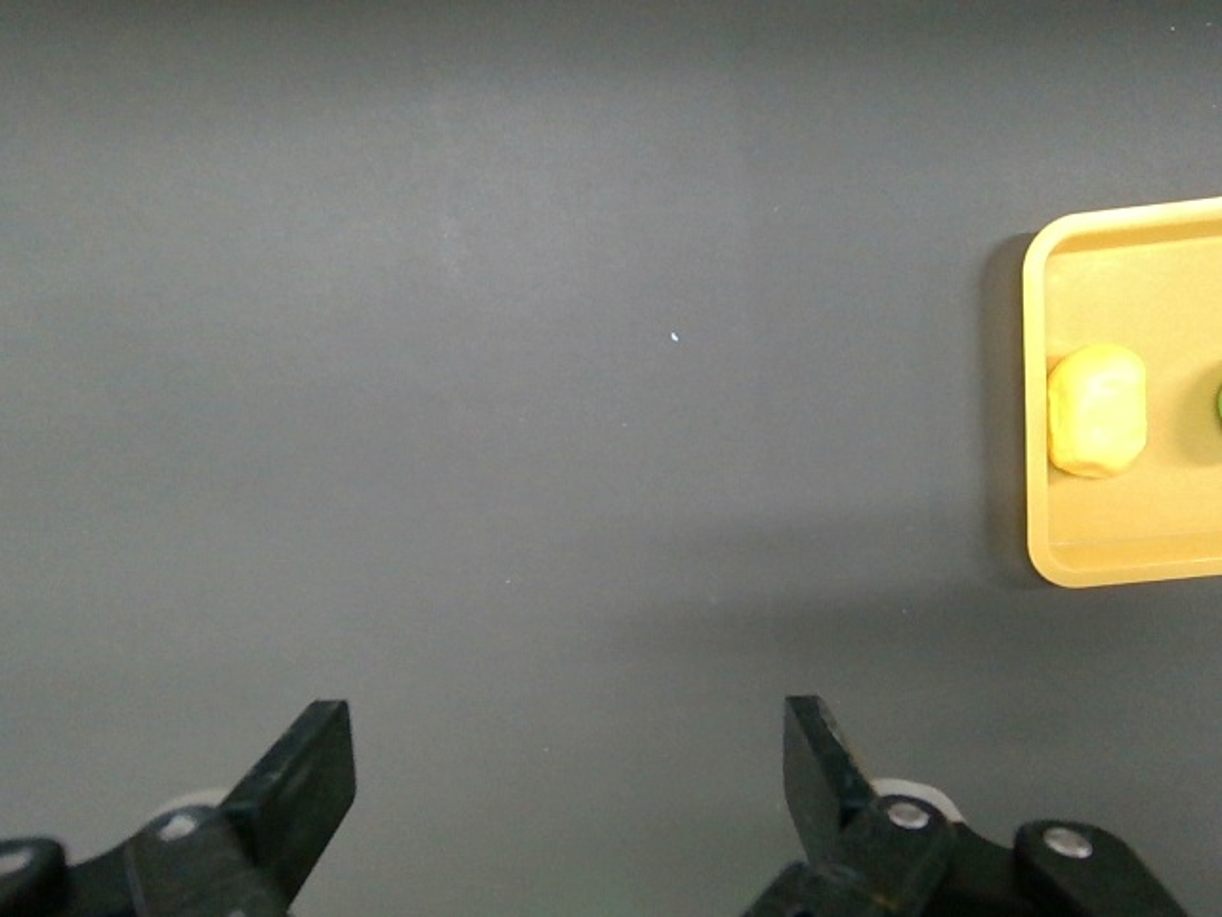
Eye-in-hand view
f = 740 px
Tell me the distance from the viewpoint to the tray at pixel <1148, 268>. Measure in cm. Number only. 52.2
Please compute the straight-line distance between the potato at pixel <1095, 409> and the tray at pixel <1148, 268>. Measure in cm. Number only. 12.2
